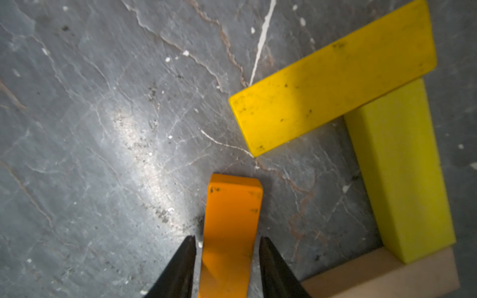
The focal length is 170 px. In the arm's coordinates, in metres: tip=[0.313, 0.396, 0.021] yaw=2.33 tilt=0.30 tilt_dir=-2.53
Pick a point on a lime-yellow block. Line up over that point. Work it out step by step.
Lime-yellow block: pixel (397, 168)
Going straight down, the gripper lands at: (230, 244)
Offset right in the image ≈ 0.082 m
Offset up in the image ≈ 0.044 m
Image right, in the arm's axes = (cos(yaw), sin(yaw)) = (cos(2.33), sin(2.33)) = (-0.688, 0.725)
Image up, in the arm's axes = (-sin(yaw), cos(yaw)) = (-0.725, -0.688)
Move = offset right * image right + offset up * image up = 0.082 * (-0.688, 0.725) + 0.044 * (-0.725, -0.688) = (-0.088, 0.029) m
Goal = tip + move = (0.313, 0.396) + (-0.088, 0.029) = (0.225, 0.425) m
Length of the move = sqrt((-0.088)^2 + 0.029^2) = 0.093 m
Lined up to begin with (within 0.02 m)? 0.093 >= 0.02, so no
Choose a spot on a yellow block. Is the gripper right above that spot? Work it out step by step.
Yellow block: pixel (332, 77)
Going straight down, the gripper lands at: (230, 244)
Offset right in the image ≈ 0.042 m
Offset up in the image ≈ 0.082 m
Image right, in the arm's axes = (cos(yaw), sin(yaw)) = (cos(2.33), sin(2.33)) = (-0.688, 0.725)
Image up, in the arm's axes = (-sin(yaw), cos(yaw)) = (-0.725, -0.688)
Move = offset right * image right + offset up * image up = 0.042 * (-0.688, 0.725) + 0.082 * (-0.725, -0.688) = (-0.088, -0.026) m
Goal = tip + move = (0.313, 0.396) + (-0.088, -0.026) = (0.225, 0.370) m
Length of the move = sqrt((-0.088)^2 + (-0.026)^2) = 0.092 m
Lined up (within 0.02 m)? 0.092 >= 0.02, so no
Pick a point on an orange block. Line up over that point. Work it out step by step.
Orange block: pixel (232, 211)
Going straight down, the gripper lands at: (230, 244)
Offset right in the image ≈ 0.000 m
Offset up in the image ≈ 0.023 m
Image right, in the arm's axes = (cos(yaw), sin(yaw)) = (cos(2.33), sin(2.33)) = (-0.688, 0.725)
Image up, in the arm's axes = (-sin(yaw), cos(yaw)) = (-0.725, -0.688)
Move = offset right * image right + offset up * image up = 0.000 * (-0.688, 0.725) + 0.023 * (-0.725, -0.688) = (-0.017, -0.016) m
Goal = tip + move = (0.313, 0.396) + (-0.017, -0.016) = (0.296, 0.380) m
Length of the move = sqrt((-0.017)^2 + (-0.016)^2) = 0.023 m
Lined up to begin with (within 0.02 m)? 0.023 >= 0.02, so no
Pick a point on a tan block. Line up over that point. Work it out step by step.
Tan block: pixel (387, 273)
Going straight down, the gripper lands at: (230, 244)
Offset right in the image ≈ 0.087 m
Offset up in the image ≈ -0.013 m
Image right, in the arm's axes = (cos(yaw), sin(yaw)) = (cos(2.33), sin(2.33)) = (-0.688, 0.725)
Image up, in the arm's axes = (-sin(yaw), cos(yaw)) = (-0.725, -0.688)
Move = offset right * image right + offset up * image up = 0.087 * (-0.688, 0.725) + (-0.013) * (-0.725, -0.688) = (-0.050, 0.072) m
Goal = tip + move = (0.313, 0.396) + (-0.050, 0.072) = (0.263, 0.468) m
Length of the move = sqrt((-0.050)^2 + 0.072^2) = 0.088 m
Lined up to begin with (within 0.02 m)? 0.088 >= 0.02, so no
